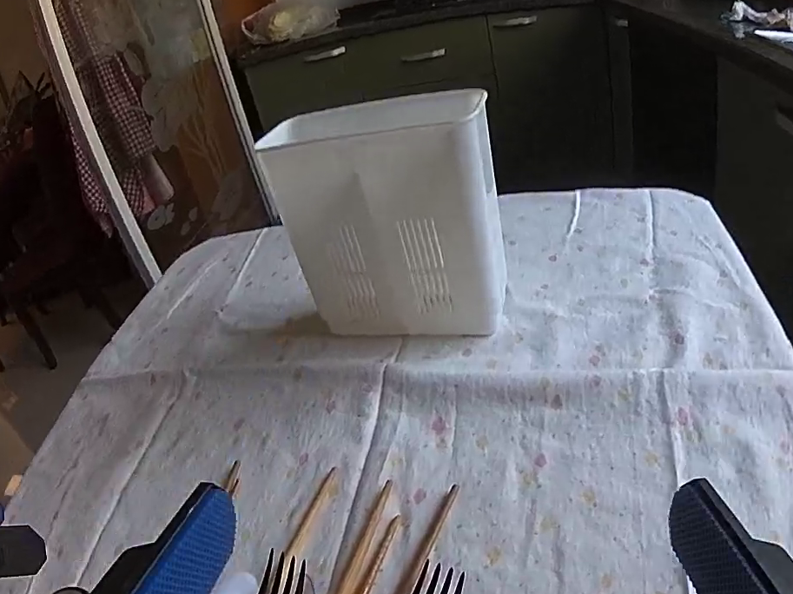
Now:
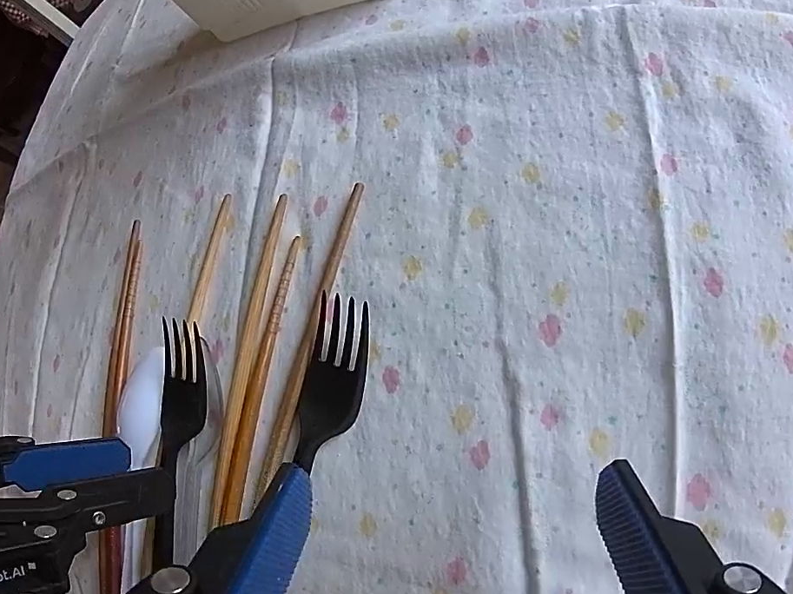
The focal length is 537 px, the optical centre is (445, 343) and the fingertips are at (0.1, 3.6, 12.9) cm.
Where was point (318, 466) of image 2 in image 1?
out of view
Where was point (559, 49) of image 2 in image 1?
[614, 402]
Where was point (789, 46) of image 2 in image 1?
[778, 396]
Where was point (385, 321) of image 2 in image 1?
[469, 591]
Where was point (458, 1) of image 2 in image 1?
[538, 351]
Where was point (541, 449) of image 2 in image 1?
out of view
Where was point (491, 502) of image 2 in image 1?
out of view
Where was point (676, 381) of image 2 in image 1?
out of view
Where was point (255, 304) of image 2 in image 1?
[356, 560]
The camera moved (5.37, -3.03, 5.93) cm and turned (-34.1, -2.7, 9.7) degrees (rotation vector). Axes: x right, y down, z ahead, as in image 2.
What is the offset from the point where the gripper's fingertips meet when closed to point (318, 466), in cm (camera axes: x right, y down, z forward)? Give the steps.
In image 1: out of view, so can't triangulate
Depth ≈ 19.9 cm
Right of the camera ≈ -4.9 cm
Down from the camera ≈ 4.7 cm
Offset = (right, down, depth) - fingertips = (-4.9, 4.7, 19.9) - (0.1, 3.6, 12.9) = (-5.0, 1.1, 7.0) cm
Would the fingertips close on that exact spot? no
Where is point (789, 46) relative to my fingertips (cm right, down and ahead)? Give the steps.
In image 1: (778, 396)
Lens distortion: too large to triangulate
Depth ≈ 17.3 cm
Right of the camera ≈ 15.2 cm
Down from the camera ≈ -13.1 cm
Offset = (right, down, depth) - fingertips = (15.2, -13.1, 17.3) - (0.1, 3.6, 12.9) = (15.1, -16.7, 4.4) cm
Would the fingertips close on that exact spot? no
